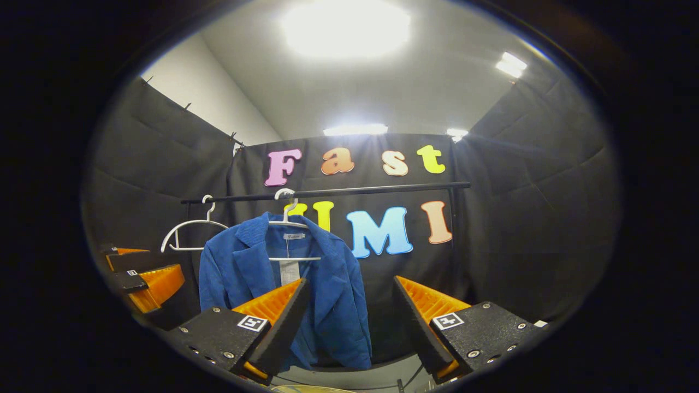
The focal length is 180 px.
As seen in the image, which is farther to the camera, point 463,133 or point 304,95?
point 304,95

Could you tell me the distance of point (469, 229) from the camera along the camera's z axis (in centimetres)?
85.6

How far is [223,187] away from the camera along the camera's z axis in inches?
40.52

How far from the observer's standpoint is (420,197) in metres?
1.001

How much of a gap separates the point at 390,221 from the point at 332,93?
86.74 inches

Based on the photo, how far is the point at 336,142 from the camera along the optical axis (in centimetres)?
123.3

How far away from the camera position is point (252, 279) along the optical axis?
10.99 inches

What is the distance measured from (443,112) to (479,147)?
6.683ft

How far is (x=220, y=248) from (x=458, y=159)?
1382 millimetres

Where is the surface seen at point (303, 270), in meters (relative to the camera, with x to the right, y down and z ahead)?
(-0.116, 0.197, 0.392)

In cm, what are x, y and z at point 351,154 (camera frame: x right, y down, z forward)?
(0.6, -36.8, 118.1)

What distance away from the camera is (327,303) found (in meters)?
0.349

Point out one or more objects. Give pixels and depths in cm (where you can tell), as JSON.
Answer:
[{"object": "blue corduroy jacket", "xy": [246, 272], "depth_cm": 27.8}, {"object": "hamper", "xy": [306, 388]}, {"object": "black rail", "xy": [371, 191], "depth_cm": 39.3}, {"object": "empty white hanger", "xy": [191, 234]}]

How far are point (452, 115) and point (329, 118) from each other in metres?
2.138

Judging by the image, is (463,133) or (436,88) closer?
(463,133)

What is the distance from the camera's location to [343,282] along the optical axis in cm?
35.9

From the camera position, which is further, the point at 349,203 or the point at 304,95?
the point at 304,95

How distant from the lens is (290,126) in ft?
9.069
